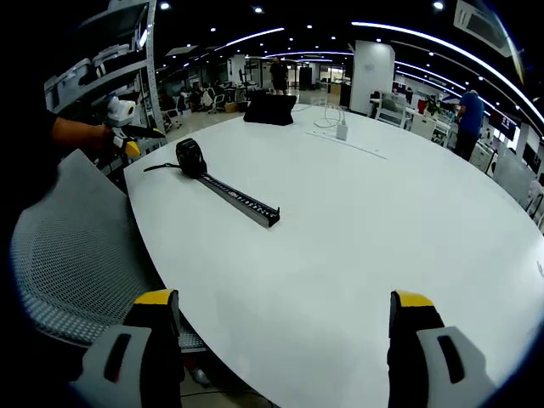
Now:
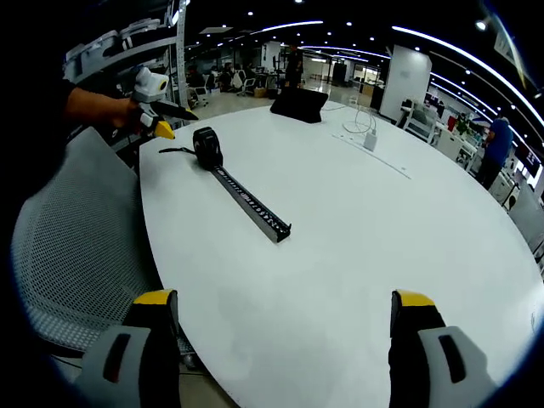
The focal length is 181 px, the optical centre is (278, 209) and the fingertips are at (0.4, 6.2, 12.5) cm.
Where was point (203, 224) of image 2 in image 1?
[196, 224]
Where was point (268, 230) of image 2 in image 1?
[258, 218]
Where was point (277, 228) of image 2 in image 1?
[267, 214]
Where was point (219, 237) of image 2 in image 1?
[213, 232]
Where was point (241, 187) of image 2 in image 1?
[228, 187]
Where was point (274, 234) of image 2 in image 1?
[265, 220]
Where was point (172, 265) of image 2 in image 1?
[171, 265]
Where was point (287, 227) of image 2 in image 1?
[276, 211]
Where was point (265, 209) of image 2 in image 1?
[253, 200]
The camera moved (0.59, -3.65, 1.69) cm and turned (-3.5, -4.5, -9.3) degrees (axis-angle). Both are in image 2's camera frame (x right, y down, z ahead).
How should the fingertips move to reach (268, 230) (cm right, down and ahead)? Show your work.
Match in image 1: (258, 218)
Lens distortion: small
With the camera's turn undone = (258, 218) rotated by (3.5, 4.5, 9.3) degrees = (272, 205)
Shift in y = 205 - 230 = -25 px
Pixels from centre = 205 - 209 = -4 px
Depth = (focal length × move down - pixels from centre × move ahead) / shift = (181 × (-3.65) - (-4) × 1.69) / (-25) = (-660.65 - (-6.76)) / (-25) = -653.89 / (-25) = 26.2 cm
Right of the camera ≈ -1.6 cm
Down from the camera ≈ 3.2 cm
From the fingertips = (right, down, depth) - fingertips = (-1.6, 3.2, 26.2) - (0.4, 6.2, 12.5) = (-2.0, -3.0, 13.7) cm
Is that point where the fingertips would close? no
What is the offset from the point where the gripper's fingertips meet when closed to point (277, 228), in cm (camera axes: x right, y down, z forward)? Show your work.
Match in image 1: (267, 214)
Lens distortion: small
With the camera's turn undone = (267, 214) rotated by (3.5, 4.5, 9.3) degrees = (281, 202)
Shift in y = 202 - 228 = -26 px
Pixels from centre = 202 - 209 = -7 px
Depth = (focal length × move down - pixels from centre × move ahead) / shift = (181 × (-3.65) - (-7) × 1.69) / (-26) = (-660.65 - (-11.83)) / (-26) = -648.82 / (-26) = 25.0 cm
Right of the camera = (x - centre x) × depth / focal length = (277 - 278) × 25.0 / 181 = -0.1 cm
Down from the camera = (y - centre y) × depth / focal length = (228 - 209) × 25.0 / 181 = 2.6 cm
From the fingertips = (right, down, depth) - fingertips = (-0.1, 2.6, 25.0) - (0.4, 6.2, 12.5) = (-0.5, -3.6, 12.5) cm
Is that point where the fingertips would close? no
